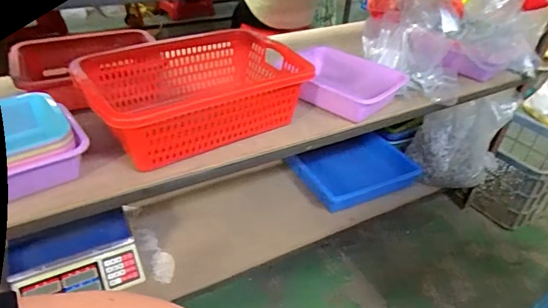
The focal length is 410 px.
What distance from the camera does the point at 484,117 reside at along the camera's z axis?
131.4 centimetres

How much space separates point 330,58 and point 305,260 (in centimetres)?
66.5

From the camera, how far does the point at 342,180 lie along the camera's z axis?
1.497 meters

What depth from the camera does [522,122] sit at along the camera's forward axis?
1.776 meters

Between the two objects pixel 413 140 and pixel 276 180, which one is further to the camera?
pixel 413 140

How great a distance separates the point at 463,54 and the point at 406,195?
48.8 cm

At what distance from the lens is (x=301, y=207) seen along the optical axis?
122.2 cm

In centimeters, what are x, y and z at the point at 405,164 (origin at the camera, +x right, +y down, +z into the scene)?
(46.7, 3.6, 145.9)

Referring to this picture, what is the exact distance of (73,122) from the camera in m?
0.768

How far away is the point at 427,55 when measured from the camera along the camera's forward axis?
4.046 feet

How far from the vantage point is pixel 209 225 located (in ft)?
3.666

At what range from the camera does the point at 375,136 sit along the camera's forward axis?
1532 millimetres

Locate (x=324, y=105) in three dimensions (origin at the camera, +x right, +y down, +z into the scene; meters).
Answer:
(0.125, -0.120, 1.011)

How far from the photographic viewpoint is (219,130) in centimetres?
81.4

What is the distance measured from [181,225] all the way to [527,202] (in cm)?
123.7

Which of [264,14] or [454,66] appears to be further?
[264,14]

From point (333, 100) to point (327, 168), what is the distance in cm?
57.2

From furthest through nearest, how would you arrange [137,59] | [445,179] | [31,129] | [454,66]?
[445,179], [454,66], [137,59], [31,129]

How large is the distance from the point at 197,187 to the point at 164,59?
0.454 m

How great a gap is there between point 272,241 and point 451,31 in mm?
834

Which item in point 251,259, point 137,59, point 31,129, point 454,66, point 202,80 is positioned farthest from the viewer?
point 454,66

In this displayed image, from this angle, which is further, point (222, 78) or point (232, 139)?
point (222, 78)

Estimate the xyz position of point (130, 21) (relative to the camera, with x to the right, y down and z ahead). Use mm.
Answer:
(-764, -705, 2181)
